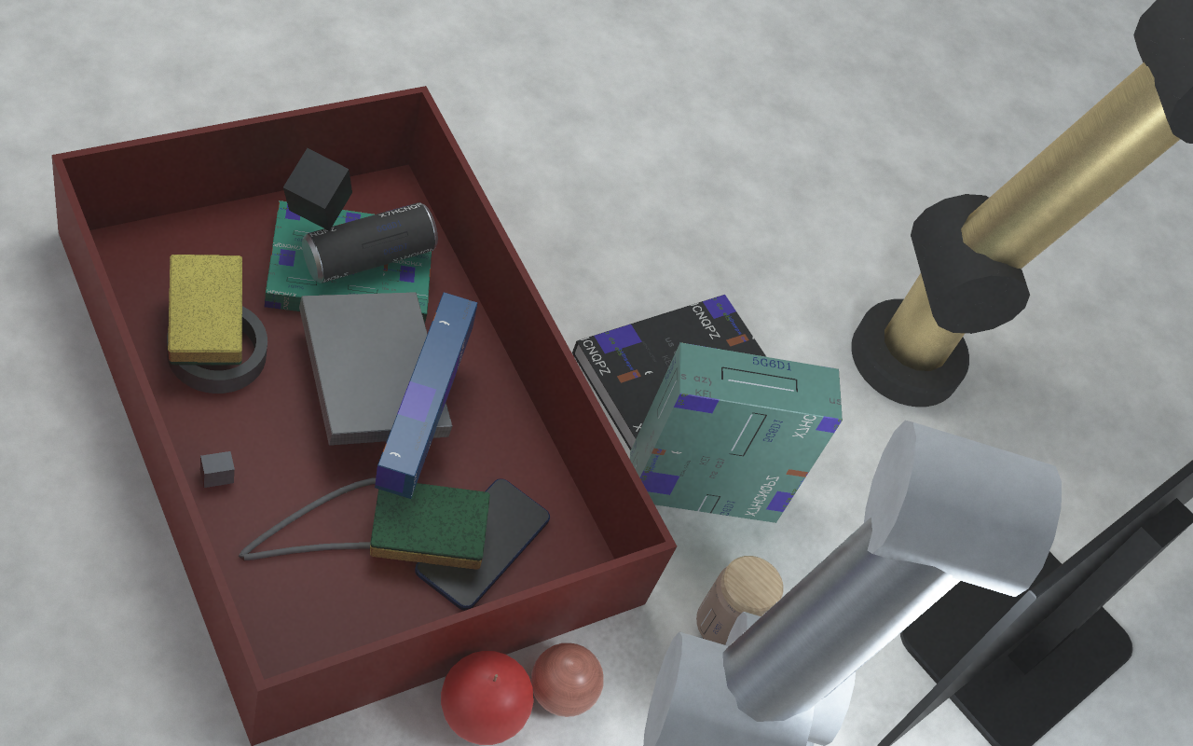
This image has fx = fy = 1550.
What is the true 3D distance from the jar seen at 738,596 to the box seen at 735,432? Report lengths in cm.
16
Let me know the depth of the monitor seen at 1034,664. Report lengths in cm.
154
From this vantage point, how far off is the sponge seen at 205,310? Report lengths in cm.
152
